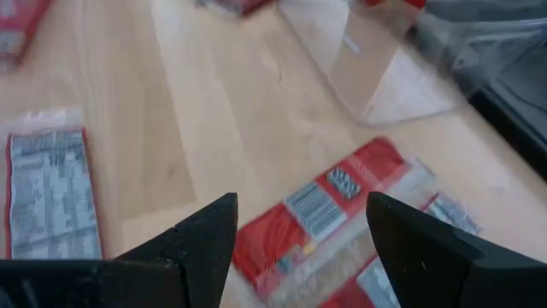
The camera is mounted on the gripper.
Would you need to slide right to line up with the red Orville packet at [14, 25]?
No.
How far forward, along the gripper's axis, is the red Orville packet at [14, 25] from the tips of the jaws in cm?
Approx. 16.6cm.
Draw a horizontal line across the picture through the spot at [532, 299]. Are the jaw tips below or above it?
Above.
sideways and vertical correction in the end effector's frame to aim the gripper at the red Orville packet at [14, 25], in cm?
Left by 23.6cm and up by 7.8cm.
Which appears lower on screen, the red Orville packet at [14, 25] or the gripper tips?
The gripper tips.
